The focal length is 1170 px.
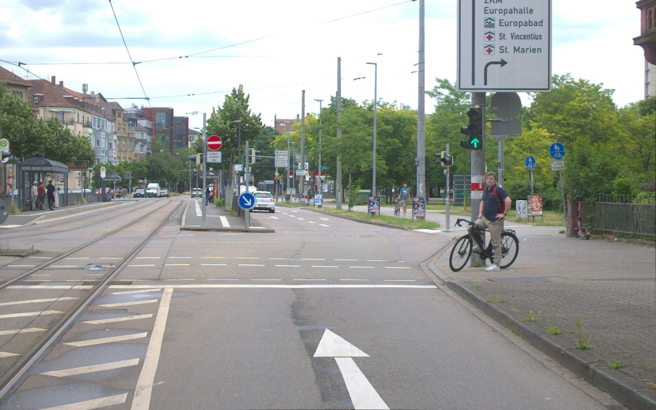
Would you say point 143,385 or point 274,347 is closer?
point 143,385

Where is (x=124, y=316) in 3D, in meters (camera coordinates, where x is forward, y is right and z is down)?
(13.01, -2.23, 1.28)

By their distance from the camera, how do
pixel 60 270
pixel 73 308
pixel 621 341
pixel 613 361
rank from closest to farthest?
pixel 613 361, pixel 621 341, pixel 73 308, pixel 60 270

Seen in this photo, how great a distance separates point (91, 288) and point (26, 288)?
2.93 feet

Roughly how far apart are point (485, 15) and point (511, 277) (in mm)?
6120

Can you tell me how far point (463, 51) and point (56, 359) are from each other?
46.2 ft

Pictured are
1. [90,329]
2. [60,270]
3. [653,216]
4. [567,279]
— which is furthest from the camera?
[653,216]

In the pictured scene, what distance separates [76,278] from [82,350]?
793 centimetres

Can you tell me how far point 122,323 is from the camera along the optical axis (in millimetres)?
12355

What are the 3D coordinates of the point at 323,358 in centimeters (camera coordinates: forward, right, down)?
(1016, -2, 136)

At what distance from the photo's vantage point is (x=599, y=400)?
27.5 ft

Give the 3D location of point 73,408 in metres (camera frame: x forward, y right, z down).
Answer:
(7.78, -1.68, 1.37)

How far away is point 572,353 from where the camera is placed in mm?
9882

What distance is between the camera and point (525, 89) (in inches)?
878

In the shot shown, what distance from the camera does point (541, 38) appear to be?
22282 mm

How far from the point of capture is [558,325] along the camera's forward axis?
11417 mm

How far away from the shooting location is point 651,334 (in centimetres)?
1084

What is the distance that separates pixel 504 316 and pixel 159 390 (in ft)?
18.3

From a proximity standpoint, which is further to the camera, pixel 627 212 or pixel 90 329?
pixel 627 212

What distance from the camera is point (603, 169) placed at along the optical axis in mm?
32329

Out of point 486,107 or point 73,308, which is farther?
point 486,107

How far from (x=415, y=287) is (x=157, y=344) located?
665cm

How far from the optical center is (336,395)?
839 cm
